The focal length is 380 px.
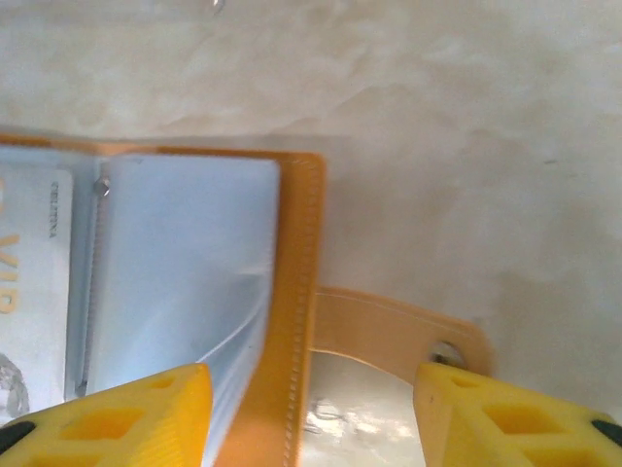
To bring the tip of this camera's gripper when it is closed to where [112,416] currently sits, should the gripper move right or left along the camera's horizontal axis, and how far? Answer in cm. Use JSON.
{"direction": "left", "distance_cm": 3.8}

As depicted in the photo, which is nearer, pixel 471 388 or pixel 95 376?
pixel 471 388

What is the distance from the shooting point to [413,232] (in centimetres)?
13.0

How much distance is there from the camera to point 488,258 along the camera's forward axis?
0.128m

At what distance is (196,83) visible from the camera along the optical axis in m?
0.135

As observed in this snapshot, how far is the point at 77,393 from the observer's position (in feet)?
0.414

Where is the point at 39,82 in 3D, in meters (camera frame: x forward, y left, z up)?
(0.139, 0.100, 0.057)

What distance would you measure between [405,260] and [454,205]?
0.025 metres

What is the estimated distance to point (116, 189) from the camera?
0.125 metres

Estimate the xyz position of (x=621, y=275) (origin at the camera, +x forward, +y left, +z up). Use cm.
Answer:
(12.5, -10.3, -1.3)

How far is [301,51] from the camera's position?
0.436ft

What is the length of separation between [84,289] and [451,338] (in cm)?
12.2

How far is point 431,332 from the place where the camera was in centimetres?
12.1

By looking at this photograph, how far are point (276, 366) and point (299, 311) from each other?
0.78 inches

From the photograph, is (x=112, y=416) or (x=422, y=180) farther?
(x=422, y=180)

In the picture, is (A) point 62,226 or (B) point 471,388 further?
(A) point 62,226

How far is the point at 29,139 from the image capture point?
139 mm

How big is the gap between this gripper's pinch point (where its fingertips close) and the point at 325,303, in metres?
0.039

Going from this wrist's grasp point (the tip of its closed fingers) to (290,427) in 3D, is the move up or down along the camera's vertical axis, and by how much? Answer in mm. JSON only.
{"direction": "down", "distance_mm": 29}

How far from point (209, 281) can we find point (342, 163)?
59mm

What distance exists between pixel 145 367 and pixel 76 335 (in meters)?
0.029

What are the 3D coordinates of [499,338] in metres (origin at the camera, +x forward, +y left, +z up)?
(0.128, -0.063, -0.034)

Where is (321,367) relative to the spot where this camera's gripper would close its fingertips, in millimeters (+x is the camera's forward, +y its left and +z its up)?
(38, -3, -9)

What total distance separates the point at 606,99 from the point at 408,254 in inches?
3.29

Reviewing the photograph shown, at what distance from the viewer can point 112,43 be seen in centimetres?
13.8
